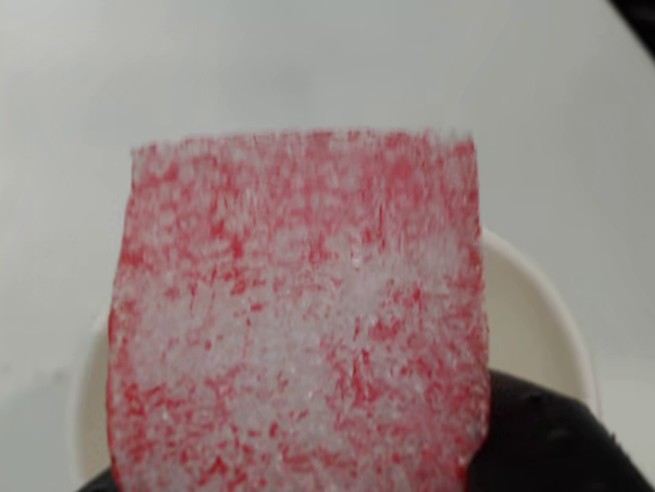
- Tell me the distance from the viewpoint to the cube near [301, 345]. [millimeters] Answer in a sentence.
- Seen from the camera, the cube near [301, 345] lies at a depth of 91 millimeters.
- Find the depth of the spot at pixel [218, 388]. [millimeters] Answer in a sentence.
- In camera coordinates, the spot at pixel [218, 388] has a depth of 91 millimeters.
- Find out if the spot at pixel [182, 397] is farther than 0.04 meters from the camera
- yes
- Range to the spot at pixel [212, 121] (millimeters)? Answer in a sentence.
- The spot at pixel [212, 121] is at a depth of 273 millimeters.
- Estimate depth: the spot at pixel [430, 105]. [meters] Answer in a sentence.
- The distance between the lens and the spot at pixel [430, 105] is 0.270 meters.
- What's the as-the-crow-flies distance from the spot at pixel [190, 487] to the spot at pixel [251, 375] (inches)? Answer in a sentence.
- From the spot at pixel [190, 487] to the spot at pixel [251, 375] it is 0.5 inches.
